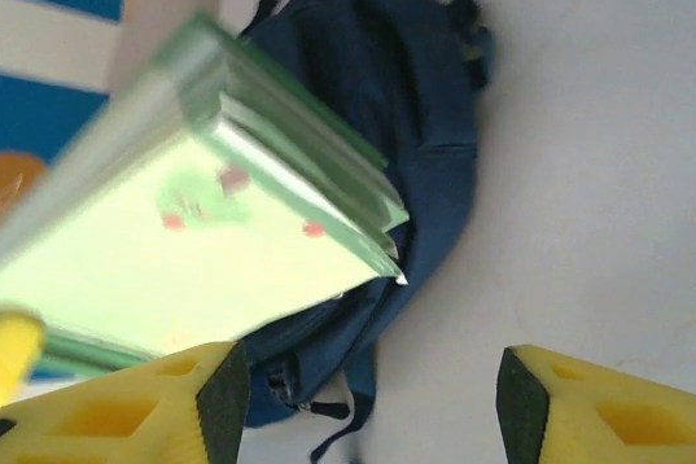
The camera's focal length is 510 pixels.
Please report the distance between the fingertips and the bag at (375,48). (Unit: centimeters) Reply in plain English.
From the fingertips, the distance to the bag at (375,48) comes to 26.5 cm.
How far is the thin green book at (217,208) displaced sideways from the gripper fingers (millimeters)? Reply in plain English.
To line the gripper up with the thin green book at (217,208), it needs to move 43 mm to the left.
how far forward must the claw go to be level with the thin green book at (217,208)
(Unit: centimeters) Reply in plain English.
Looking down the gripper's axis, the fingertips are behind the thin green book at (217,208) by 5.3 cm.
